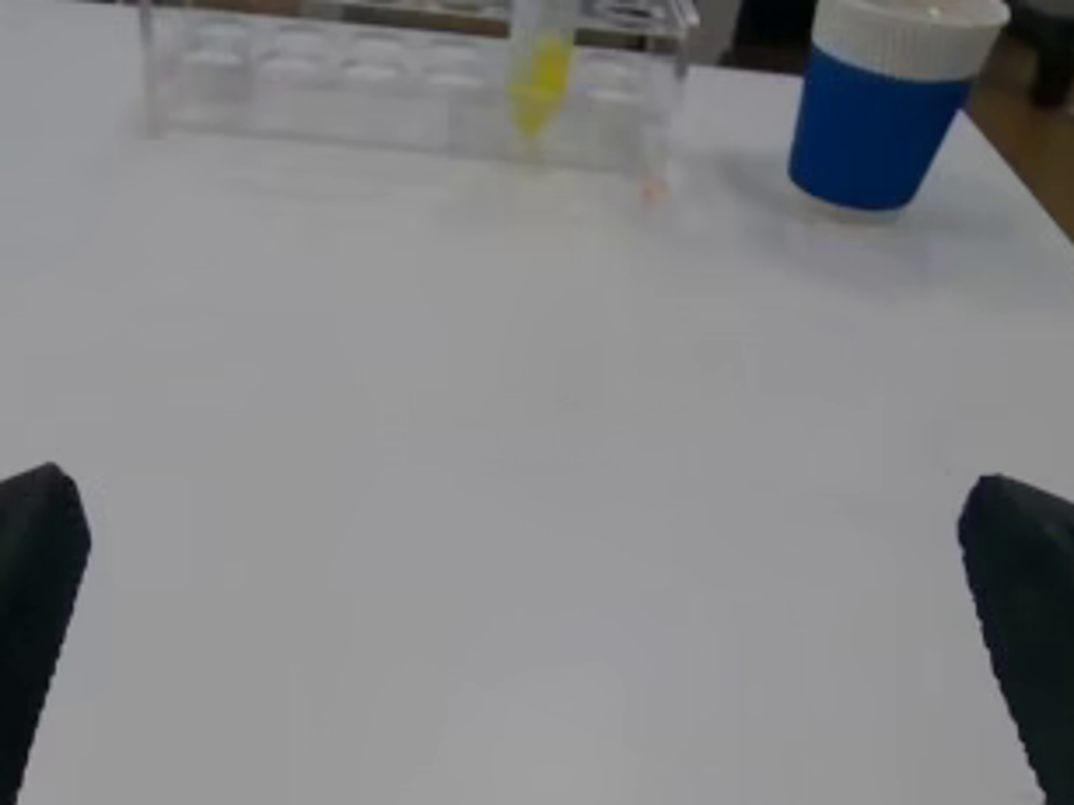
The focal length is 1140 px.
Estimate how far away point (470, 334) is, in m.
0.419
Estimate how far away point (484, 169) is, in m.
0.519
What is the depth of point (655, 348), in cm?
42.2
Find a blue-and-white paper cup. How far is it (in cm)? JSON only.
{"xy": [911, 22], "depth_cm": 44.7}
